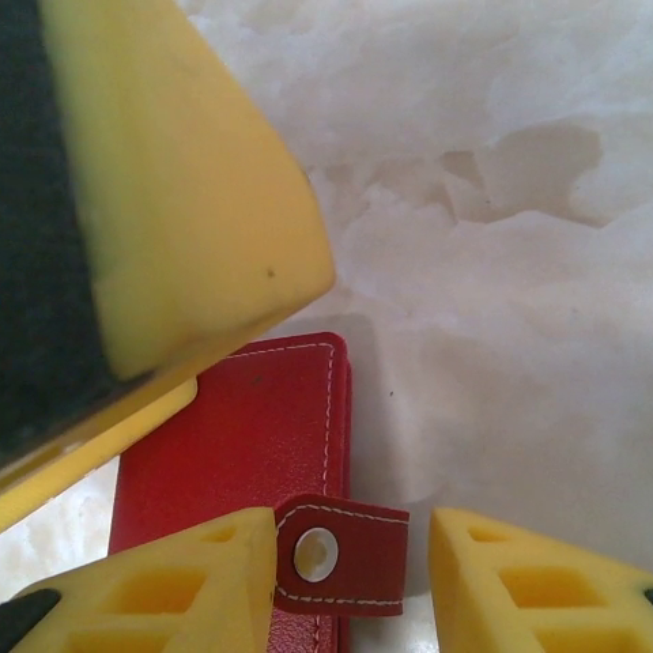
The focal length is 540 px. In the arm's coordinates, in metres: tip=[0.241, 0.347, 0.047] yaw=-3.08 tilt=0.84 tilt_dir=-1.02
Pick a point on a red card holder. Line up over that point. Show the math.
Red card holder: at (260, 438)
Going straight down, the gripper lands at: (394, 526)
Gap right in the image ≈ -0.036 m
Gap up in the image ≈ 0.018 m
Image right, in the arm's axes = (cos(yaw), sin(yaw)) = (cos(-3.08), sin(-3.08)) = (-0.998, -0.062)
Image up, in the arm's axes = (-sin(yaw), cos(yaw)) = (0.062, -0.998)
Move = gap right × image right + gap up × image up = -0.036 × (-0.998, -0.062) + 0.018 × (0.062, -0.998) = (0.037, -0.016) m
Goal = tip + move = (0.241, 0.347) + (0.037, -0.016) = (0.278, 0.331) m
Length of the move = √(0.037² + (-0.016)²) = 0.040 m
Lined up to begin with (within 0.02 m)? 0.040 ≥ 0.02, so no
